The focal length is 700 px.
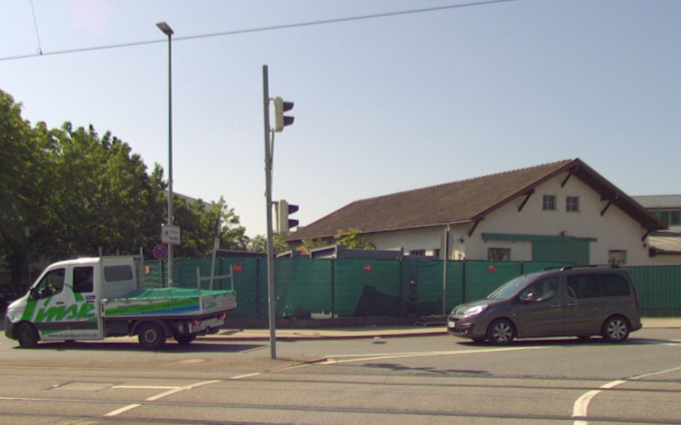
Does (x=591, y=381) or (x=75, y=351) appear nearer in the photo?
(x=591, y=381)

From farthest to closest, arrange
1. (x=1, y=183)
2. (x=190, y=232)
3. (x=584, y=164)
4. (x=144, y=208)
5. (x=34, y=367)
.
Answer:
1. (x=190, y=232)
2. (x=144, y=208)
3. (x=584, y=164)
4. (x=1, y=183)
5. (x=34, y=367)

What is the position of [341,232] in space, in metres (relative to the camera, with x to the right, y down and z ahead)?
(-0.02, 1.26, 43.63)

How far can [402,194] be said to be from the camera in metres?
51.0

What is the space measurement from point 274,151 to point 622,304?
369 inches

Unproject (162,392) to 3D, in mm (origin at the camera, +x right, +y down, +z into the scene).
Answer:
(-2449, 2396, 9312)

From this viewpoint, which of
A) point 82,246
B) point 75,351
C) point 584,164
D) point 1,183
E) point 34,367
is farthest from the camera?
point 82,246

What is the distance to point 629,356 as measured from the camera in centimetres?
1432

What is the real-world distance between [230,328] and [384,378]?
7382mm

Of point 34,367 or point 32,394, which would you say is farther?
point 34,367

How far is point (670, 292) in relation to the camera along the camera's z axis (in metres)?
26.6

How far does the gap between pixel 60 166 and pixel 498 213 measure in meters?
22.1

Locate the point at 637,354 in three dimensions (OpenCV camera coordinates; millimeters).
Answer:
(5880, 2798, 14608)

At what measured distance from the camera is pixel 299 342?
18.8 metres

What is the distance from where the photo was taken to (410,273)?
23.2 m

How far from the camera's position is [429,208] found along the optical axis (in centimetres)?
4126

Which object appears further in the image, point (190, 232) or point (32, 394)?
point (190, 232)

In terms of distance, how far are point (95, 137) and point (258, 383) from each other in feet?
133

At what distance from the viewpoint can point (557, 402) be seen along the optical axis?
8.64 metres

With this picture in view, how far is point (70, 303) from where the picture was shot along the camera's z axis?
16.7 m

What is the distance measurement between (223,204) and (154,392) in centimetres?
6573

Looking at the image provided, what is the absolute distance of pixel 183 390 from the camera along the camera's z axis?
9.47 m

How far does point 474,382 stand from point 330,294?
11646 mm
